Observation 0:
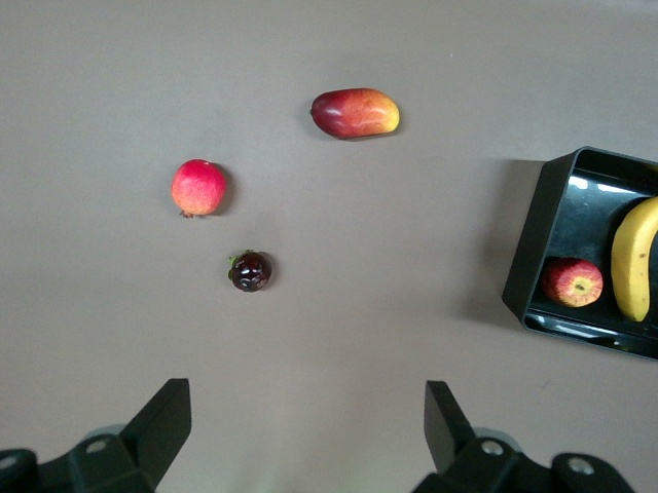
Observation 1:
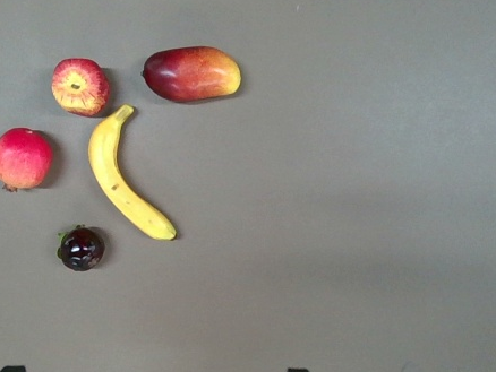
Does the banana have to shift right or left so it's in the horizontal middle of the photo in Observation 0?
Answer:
left
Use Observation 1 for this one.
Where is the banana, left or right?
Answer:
left
